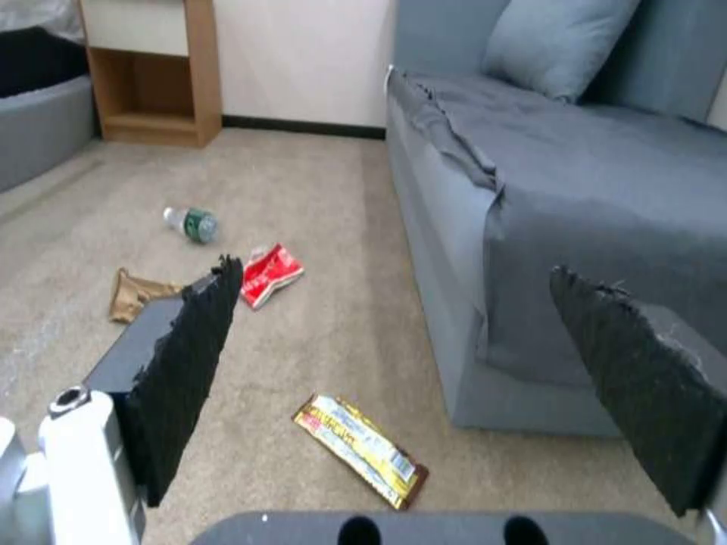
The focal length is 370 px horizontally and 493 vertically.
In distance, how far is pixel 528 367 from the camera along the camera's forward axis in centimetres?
47.4

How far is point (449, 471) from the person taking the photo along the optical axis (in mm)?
545

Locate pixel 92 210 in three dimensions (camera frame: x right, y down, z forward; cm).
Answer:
(-78.8, -13.8, 105.4)

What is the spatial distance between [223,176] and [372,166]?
1.969 ft

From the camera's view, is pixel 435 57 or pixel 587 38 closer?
pixel 587 38

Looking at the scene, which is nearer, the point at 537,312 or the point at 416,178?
the point at 537,312

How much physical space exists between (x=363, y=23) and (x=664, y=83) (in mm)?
1197

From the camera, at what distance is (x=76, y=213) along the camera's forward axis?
1.030 meters

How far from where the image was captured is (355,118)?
185.2 cm

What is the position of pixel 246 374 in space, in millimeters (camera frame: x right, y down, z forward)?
(-208, 133, 646)

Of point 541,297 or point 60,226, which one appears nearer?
point 541,297

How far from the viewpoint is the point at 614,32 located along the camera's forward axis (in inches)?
38.92

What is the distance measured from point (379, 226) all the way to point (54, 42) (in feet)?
4.148

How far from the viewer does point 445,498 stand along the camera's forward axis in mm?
513

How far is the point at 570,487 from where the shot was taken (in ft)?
1.768

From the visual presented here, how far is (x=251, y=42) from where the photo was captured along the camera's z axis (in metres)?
1.716

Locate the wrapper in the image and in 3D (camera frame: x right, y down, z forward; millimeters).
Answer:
(360,448), at (-6, 197, 551)

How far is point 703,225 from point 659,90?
754mm
